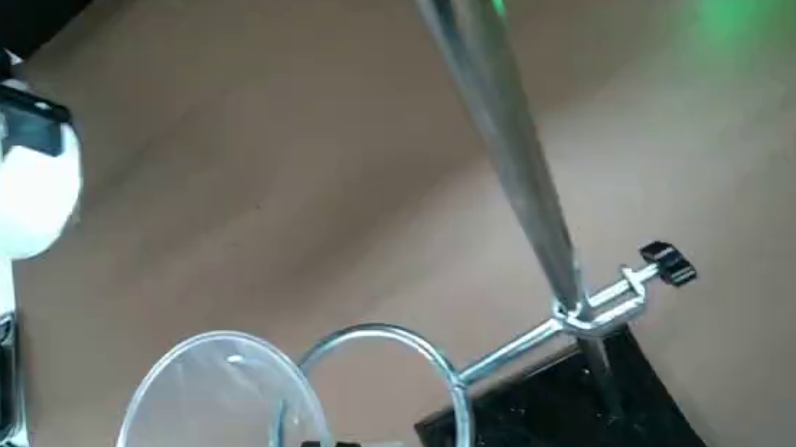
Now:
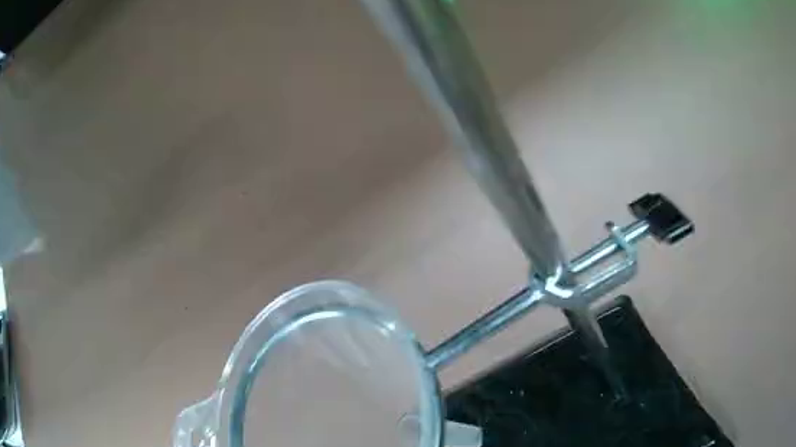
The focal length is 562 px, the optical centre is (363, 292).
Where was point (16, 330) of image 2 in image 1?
[26, 332]
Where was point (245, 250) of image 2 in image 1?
[257, 263]
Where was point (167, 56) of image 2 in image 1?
[186, 72]
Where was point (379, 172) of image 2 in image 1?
[391, 194]
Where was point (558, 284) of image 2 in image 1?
[579, 318]
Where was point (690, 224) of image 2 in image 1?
[693, 270]
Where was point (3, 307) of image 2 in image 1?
[12, 309]
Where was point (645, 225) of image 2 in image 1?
[654, 269]
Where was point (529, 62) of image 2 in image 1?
[538, 96]
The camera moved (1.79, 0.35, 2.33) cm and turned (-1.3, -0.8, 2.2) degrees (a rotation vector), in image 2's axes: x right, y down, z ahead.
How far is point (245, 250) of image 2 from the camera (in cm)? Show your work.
Same point in image 1: (257, 263)
Lens distortion: small
Without the rotation = (257, 263) rotated by (1.3, 0.8, -2.2) degrees = (264, 254)
Disparity in x = 264 - 245 = 19 px
Pixels from centre = 264 - 363 = -99 px
Depth = (focal length * move right - pixels from centre * move ahead) / disparity = (562 * 1.79 - (-99) * 2.33) / 19 = (1005.98 - (-230.67)) / 19 = 1236.65 / 19 = 65.1 cm
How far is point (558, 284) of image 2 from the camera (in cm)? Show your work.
Same point in image 1: (579, 318)
Lens distortion: small
Without the rotation = (579, 318) rotated by (1.3, 0.8, -2.2) degrees = (589, 297)
Disparity in x = 589 - 558 = 31 px
Pixels from centre = 589 - 363 = 226 px
Depth = (focal length * move right - pixels from centre * move ahead) / disparity = (562 * 1.79 - 226 * 2.33) / 31 = (1005.98 - 526.58) / 31 = 479.4 / 31 = 15.5 cm
